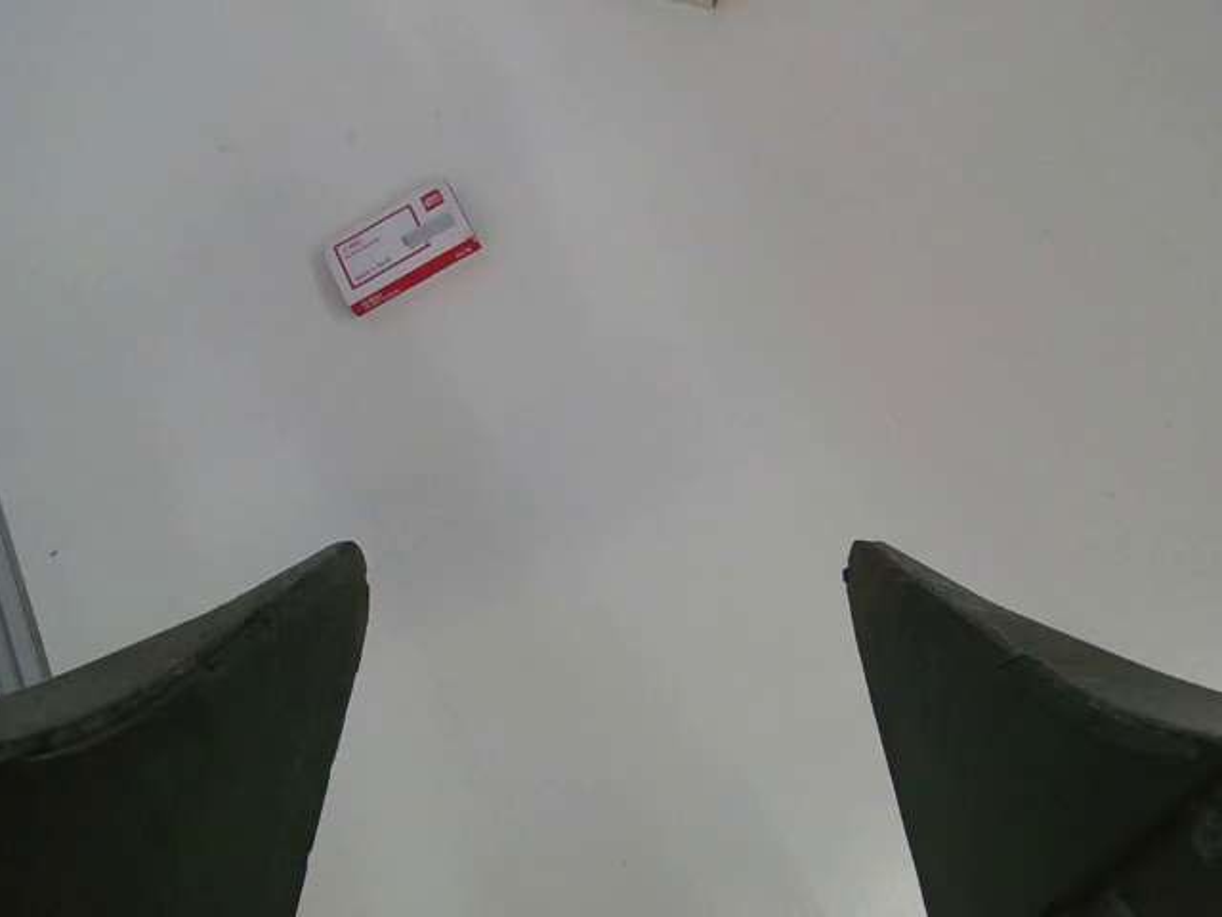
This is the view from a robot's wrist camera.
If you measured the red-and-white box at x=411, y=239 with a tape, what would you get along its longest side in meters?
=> About 0.067 metres.
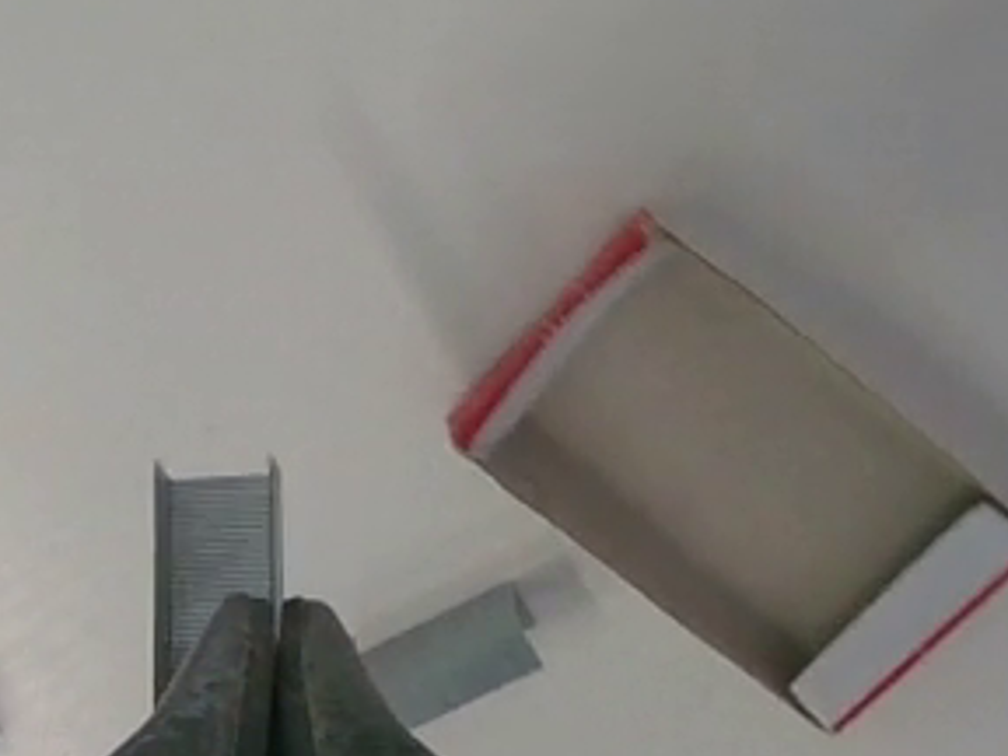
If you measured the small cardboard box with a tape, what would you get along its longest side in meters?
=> About 0.069 metres.
